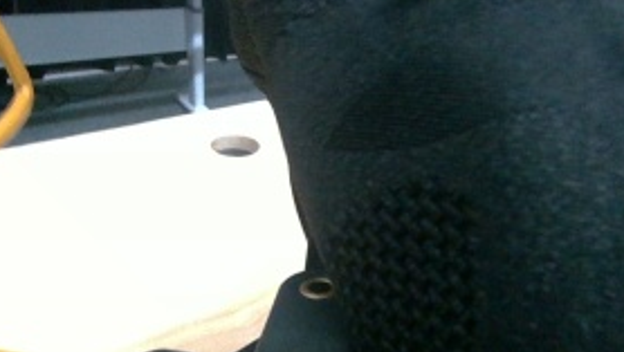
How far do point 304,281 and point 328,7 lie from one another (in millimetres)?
45

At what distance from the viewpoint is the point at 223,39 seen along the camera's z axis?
2.450 metres

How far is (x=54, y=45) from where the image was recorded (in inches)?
63.56

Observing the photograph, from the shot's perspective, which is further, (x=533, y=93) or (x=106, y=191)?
(x=106, y=191)

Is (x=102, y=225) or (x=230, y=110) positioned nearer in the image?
(x=102, y=225)

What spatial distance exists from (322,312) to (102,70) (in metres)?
2.347

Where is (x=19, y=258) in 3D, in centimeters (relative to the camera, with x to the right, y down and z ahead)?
(-20.0, 5.7, 34.0)

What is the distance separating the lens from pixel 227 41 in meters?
2.469

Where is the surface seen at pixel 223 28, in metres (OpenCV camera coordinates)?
(-0.426, -0.717, 2.418)

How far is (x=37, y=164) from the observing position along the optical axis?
1.456ft

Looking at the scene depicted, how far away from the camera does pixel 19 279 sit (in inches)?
12.76

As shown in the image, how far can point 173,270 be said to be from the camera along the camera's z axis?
1.132 ft

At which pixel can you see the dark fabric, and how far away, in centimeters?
(555,184), 5.4 centimeters

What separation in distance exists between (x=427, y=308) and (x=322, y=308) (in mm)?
22

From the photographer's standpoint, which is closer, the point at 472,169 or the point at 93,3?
the point at 472,169

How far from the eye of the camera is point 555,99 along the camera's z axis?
6.3 centimetres

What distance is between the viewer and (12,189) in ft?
1.338

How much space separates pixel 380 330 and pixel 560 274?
2.4cm
